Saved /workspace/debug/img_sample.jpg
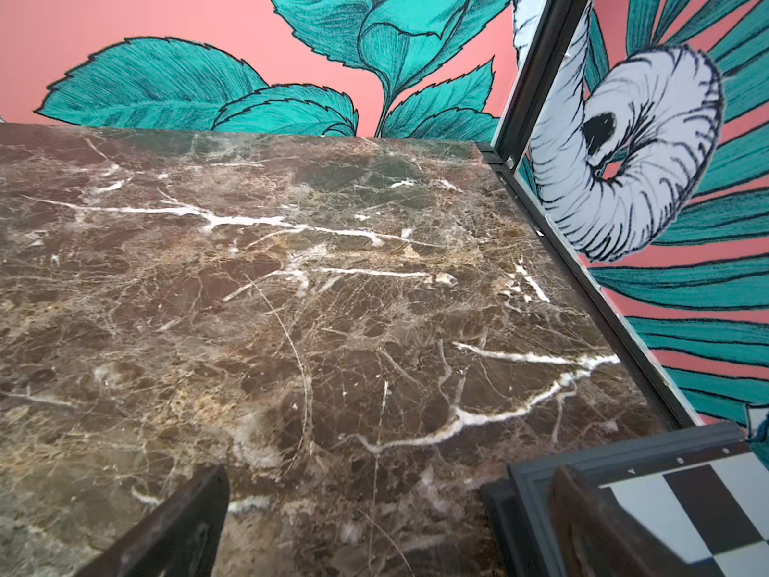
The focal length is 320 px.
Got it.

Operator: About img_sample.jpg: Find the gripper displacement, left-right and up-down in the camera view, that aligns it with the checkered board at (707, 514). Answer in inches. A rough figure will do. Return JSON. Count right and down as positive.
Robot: {"right_in": 5, "down_in": 2}
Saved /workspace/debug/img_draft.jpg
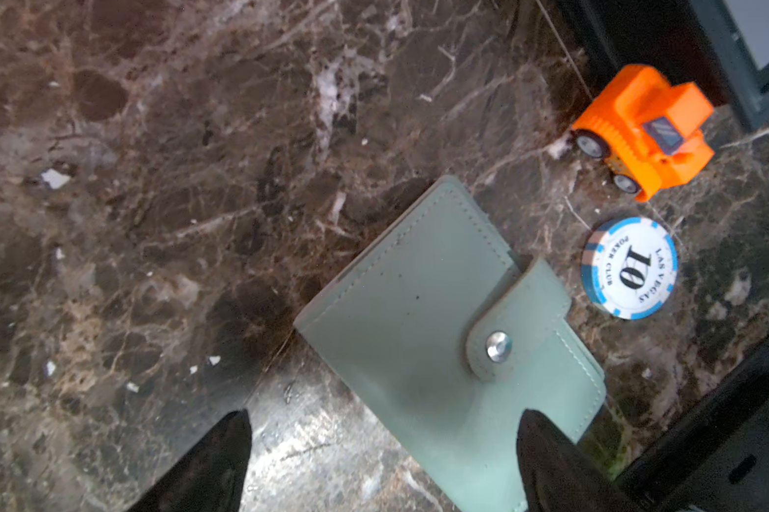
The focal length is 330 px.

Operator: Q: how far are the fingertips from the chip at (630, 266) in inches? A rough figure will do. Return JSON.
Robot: {"value_in": 5}
